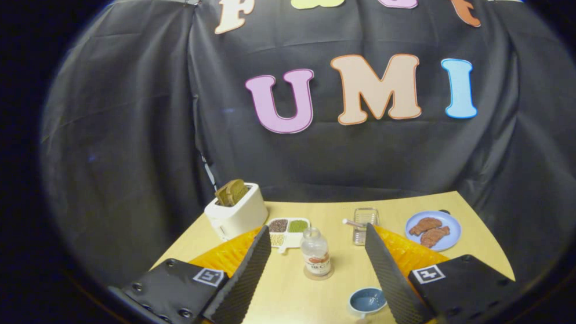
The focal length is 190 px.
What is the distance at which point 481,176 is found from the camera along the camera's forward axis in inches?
22.61

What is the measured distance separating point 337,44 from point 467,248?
955mm

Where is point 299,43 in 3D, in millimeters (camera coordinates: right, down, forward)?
(21, -544, 624)

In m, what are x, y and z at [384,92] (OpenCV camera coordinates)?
(0.363, -0.311, 0.619)

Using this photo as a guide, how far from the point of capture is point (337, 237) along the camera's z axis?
0.551 m

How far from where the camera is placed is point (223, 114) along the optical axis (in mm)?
852

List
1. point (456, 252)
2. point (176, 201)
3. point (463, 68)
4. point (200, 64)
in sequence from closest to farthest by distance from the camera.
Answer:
1. point (456, 252)
2. point (463, 68)
3. point (200, 64)
4. point (176, 201)

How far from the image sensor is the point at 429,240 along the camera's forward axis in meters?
0.409

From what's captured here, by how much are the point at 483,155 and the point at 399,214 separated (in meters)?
0.595

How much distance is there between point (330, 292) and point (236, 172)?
0.766 m

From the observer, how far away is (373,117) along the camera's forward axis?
677 mm

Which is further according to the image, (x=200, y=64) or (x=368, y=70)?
(x=200, y=64)

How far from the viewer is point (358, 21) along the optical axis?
0.512 metres

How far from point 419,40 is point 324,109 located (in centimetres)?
54.9

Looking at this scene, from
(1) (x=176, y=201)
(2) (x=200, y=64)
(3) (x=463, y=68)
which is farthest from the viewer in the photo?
(1) (x=176, y=201)

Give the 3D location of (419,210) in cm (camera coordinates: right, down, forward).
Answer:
(47.6, 21.8, 56.5)

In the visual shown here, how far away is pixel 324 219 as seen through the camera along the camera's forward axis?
2.116 ft

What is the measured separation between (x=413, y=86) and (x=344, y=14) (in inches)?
17.68

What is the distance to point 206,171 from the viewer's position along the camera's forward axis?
0.979m

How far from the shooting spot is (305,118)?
75.4 centimetres

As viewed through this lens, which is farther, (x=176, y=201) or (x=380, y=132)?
(x=176, y=201)

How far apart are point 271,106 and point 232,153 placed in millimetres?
333

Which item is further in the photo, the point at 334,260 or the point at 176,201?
the point at 176,201
